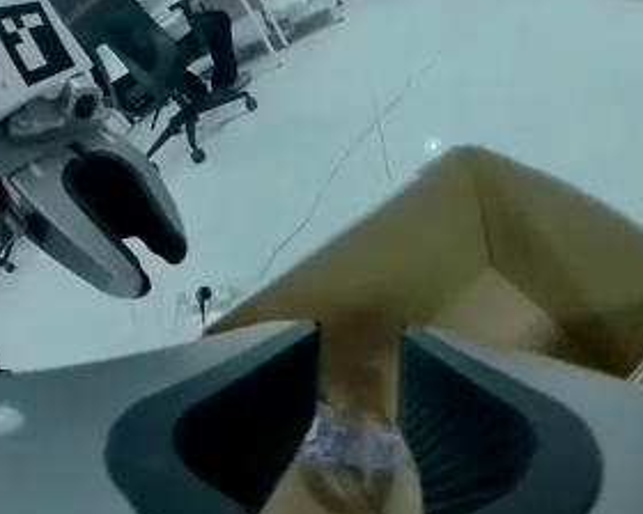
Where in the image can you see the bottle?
(350, 448)

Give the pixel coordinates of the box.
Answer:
[552,265]

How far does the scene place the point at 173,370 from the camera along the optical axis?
0.279ft

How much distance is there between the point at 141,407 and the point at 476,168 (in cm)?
32.8

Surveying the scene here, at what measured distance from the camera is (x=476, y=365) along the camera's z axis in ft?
0.27

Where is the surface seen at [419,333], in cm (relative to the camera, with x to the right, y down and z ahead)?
(2.9, 2.4, 10.6)

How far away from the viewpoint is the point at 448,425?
0.09m

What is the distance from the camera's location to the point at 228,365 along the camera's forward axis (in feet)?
0.29

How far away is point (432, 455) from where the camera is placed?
10.0 centimetres

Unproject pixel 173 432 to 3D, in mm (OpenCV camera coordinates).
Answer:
(-28, 35, 66)

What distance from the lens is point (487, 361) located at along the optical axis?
0.08 m

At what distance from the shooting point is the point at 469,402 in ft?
0.26

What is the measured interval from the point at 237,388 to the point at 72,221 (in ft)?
0.46

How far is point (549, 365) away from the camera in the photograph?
0.07 meters
